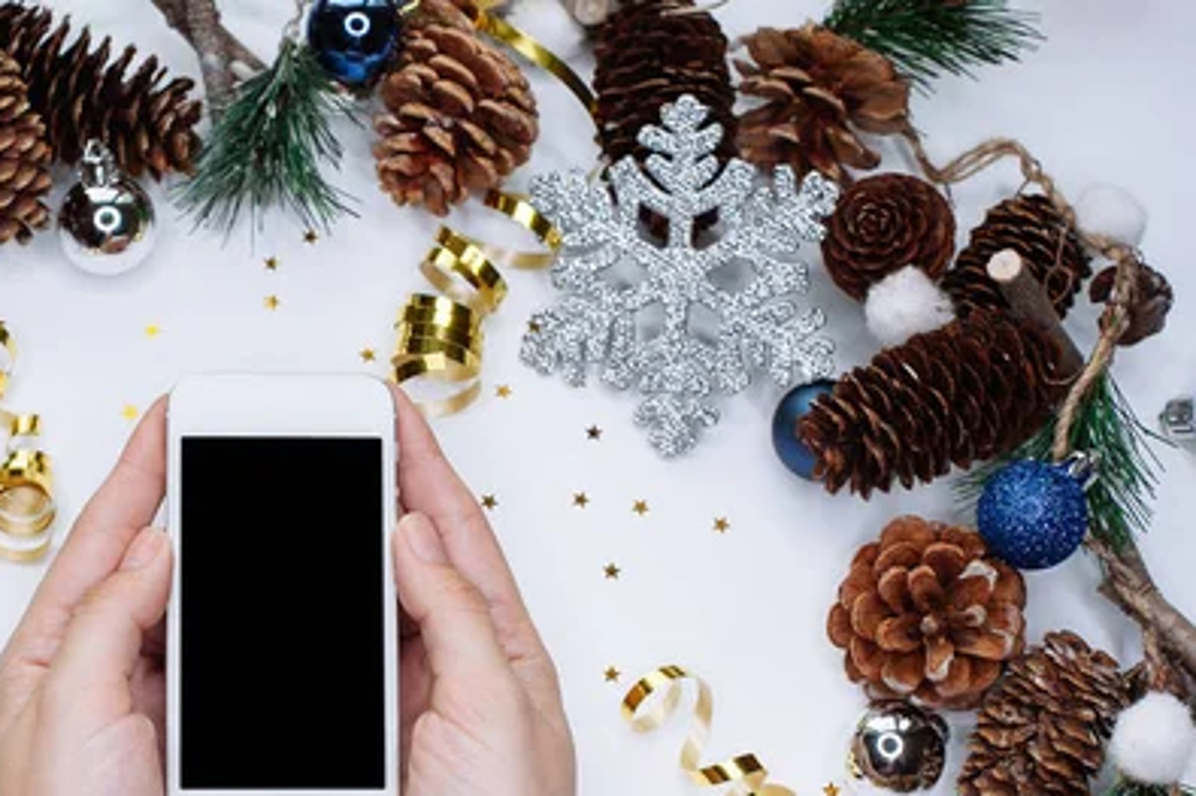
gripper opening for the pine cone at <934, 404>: 38 mm
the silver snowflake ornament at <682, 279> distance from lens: 912 mm
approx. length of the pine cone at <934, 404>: 77 mm
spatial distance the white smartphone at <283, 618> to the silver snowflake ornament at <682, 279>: 163 mm
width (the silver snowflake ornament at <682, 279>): 91 mm
